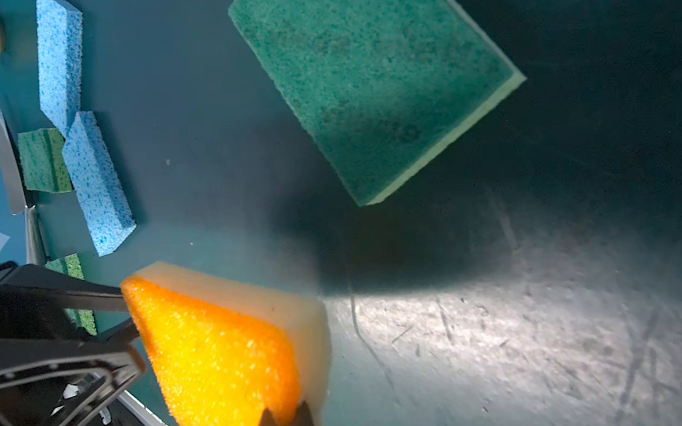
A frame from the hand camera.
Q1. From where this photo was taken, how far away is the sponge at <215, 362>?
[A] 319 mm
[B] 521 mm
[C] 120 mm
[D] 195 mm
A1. [C]

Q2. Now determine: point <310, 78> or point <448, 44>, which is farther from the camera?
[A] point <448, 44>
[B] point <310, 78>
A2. [B]

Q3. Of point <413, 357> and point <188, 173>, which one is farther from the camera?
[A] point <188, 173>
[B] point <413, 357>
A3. [A]

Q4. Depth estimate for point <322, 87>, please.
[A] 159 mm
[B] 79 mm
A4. [A]

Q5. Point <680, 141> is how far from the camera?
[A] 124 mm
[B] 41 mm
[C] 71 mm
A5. [A]

